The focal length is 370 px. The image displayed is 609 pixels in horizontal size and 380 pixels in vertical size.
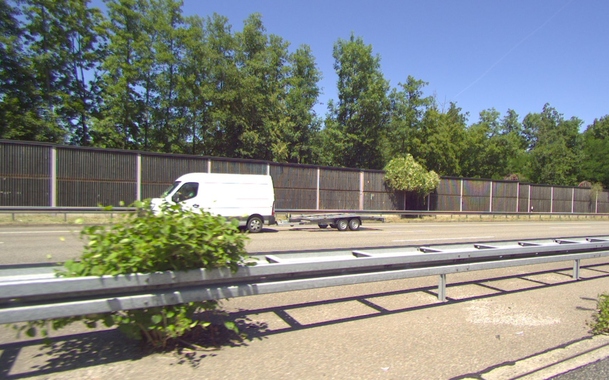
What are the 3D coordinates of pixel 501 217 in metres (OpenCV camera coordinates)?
(18.65, 2.49, 33.96)

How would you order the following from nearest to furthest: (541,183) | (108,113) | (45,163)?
(45,163) → (108,113) → (541,183)

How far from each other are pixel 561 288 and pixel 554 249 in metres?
0.68

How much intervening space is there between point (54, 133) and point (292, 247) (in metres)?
28.8

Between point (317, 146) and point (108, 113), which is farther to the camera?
point (317, 146)

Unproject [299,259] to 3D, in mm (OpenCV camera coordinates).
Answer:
(-54, 716, 3915)

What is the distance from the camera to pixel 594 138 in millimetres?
51483

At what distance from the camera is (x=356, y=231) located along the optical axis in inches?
642

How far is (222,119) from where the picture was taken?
27312mm

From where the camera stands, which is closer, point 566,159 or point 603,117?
point 566,159

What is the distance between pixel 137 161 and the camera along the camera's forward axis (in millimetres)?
21743

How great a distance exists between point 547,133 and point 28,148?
195 ft

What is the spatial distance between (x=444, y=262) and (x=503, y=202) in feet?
123

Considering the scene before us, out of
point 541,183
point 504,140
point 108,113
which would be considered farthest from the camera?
point 541,183

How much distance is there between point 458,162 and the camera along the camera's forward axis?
38.3 m

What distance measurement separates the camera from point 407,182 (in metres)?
29.1

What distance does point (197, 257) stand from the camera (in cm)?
342

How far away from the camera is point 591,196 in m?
48.9

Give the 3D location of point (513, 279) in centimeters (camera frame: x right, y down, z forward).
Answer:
(400, 164, 683)

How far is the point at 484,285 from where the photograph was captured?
20.6 ft

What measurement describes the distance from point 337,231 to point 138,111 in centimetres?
1518

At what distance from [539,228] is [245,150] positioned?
19107 mm

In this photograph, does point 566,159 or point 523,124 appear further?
point 523,124
